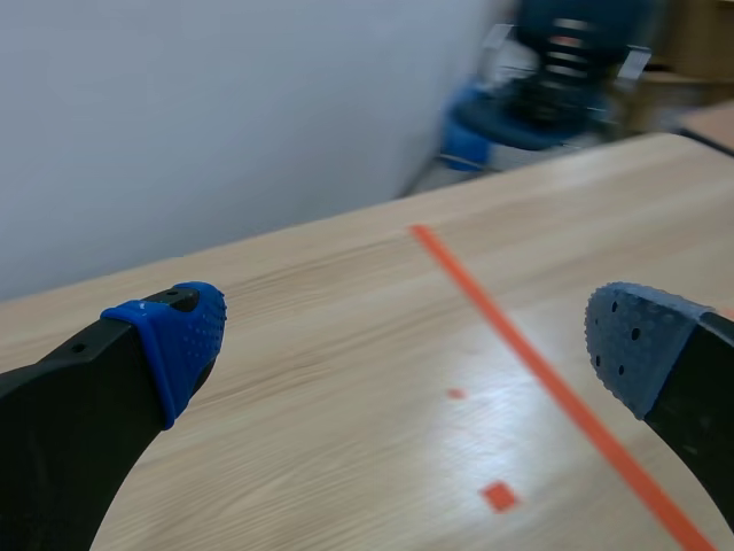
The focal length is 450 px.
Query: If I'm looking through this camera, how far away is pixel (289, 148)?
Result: 3.7 feet.
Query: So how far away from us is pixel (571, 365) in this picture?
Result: 1.4 feet.
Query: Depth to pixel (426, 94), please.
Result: 5.2 feet.
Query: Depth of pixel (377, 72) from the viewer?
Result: 4.3 feet.
